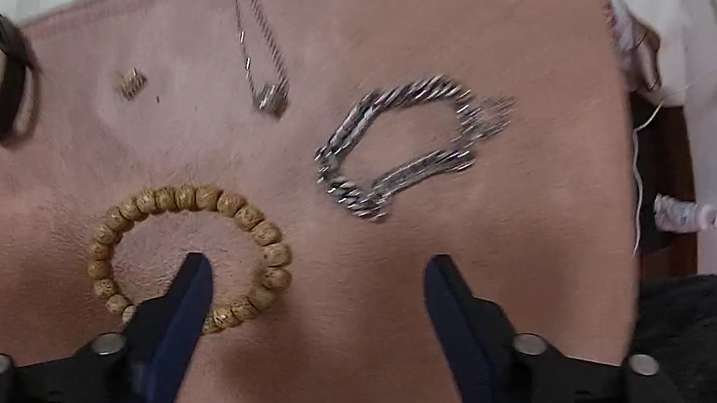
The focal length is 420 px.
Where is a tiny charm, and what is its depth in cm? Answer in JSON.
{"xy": [480, 120], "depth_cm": 16.2}
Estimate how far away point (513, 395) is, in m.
0.06
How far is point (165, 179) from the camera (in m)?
0.16
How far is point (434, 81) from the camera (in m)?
0.16
